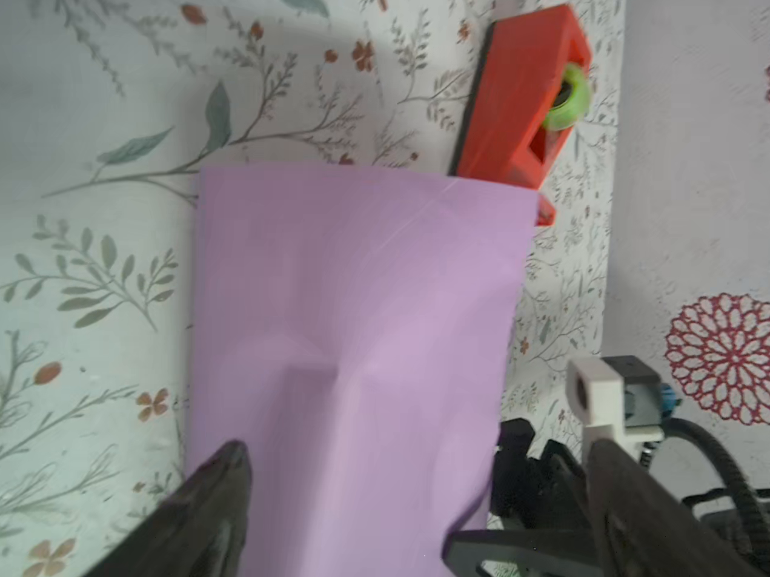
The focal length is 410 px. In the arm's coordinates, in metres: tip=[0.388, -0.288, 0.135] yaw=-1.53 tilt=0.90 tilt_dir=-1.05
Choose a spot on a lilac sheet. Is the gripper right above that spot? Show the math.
Lilac sheet: at (358, 270)
Where the gripper would land: (241, 359)
Offset right in the image ≈ 0.029 m
Offset up in the image ≈ 0.032 m
Image right, in the arm's axes = (cos(yaw), sin(yaw)) = (cos(-1.53), sin(-1.53)) = (0.041, -0.999)
Image up, in the arm's axes = (-sin(yaw), cos(yaw)) = (0.999, 0.041)
Move = offset right × image right + offset up × image up = 0.029 × (0.041, -0.999) + 0.032 × (0.999, 0.041) = (0.033, -0.028) m
New position = tip + move = (0.388, -0.288) + (0.033, -0.028) = (0.421, -0.316) m
Length of the move = √(0.033² + (-0.028)²) = 0.043 m
Lined up (within 0.02 m)? 0.043 ≥ 0.02, so no
